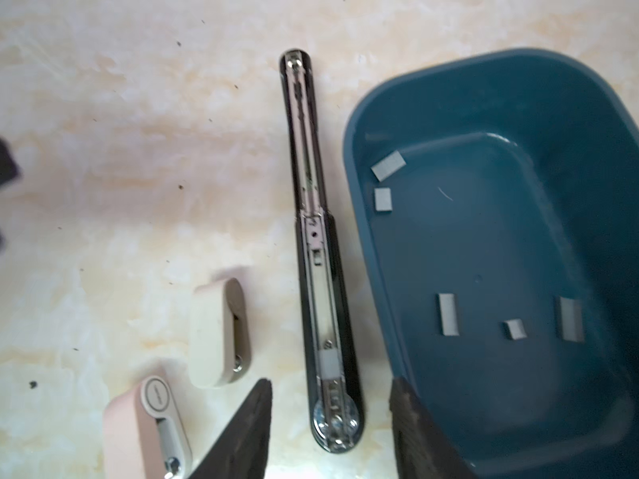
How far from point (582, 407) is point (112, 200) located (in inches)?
15.03

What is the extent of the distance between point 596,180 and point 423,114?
11.5 centimetres

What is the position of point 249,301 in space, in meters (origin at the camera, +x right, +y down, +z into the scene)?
(-0.053, 0.044, 0.207)

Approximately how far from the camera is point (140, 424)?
0.542ft

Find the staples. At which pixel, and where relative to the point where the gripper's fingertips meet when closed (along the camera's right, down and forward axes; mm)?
(448,314), offset (88, -2, 90)

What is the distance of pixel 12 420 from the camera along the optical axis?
8.01 inches

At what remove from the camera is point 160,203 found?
0.237 m

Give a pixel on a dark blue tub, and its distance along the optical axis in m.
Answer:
[587,128], 0.162 m

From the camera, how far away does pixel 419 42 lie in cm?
25.5

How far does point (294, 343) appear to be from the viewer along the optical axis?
19.6 centimetres

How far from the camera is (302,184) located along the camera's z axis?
19.9 centimetres

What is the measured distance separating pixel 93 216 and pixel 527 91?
0.353 metres

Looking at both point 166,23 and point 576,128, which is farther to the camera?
point 166,23

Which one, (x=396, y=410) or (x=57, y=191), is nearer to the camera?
(x=396, y=410)

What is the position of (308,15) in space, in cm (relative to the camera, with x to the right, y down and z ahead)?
(-1.0, -21.6, 27.7)

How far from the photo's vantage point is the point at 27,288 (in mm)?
229

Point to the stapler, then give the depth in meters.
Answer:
(322, 248), 0.184 meters

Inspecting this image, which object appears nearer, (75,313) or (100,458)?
(100,458)

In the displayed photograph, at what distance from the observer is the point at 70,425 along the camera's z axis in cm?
19.9

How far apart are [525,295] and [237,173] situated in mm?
242
